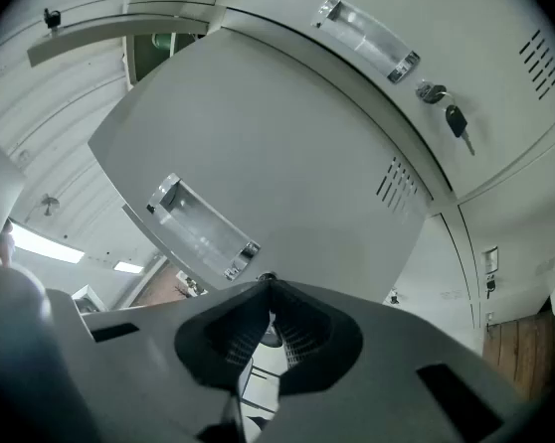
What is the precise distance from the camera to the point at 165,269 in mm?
3767

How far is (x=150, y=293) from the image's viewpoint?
128.45 inches

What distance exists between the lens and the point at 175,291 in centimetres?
364.1

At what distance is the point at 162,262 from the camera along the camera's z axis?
12.145 feet

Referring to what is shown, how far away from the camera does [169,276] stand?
3.74m

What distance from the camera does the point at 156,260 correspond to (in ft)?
11.85
